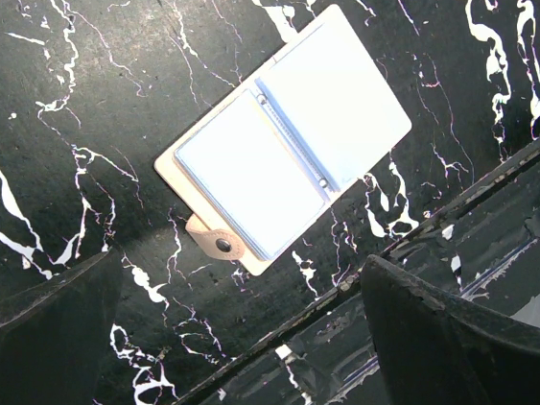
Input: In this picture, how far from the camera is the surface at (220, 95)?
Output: Around 25.6 centimetres.
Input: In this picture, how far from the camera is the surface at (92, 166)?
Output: Around 23.5 centimetres.
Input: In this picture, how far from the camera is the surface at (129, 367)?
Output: Around 26.2 centimetres.
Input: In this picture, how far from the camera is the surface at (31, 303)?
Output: Around 9.0 centimetres.
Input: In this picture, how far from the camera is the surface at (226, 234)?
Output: Around 26.7 centimetres.
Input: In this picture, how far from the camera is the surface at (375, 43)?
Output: Around 29.2 centimetres.
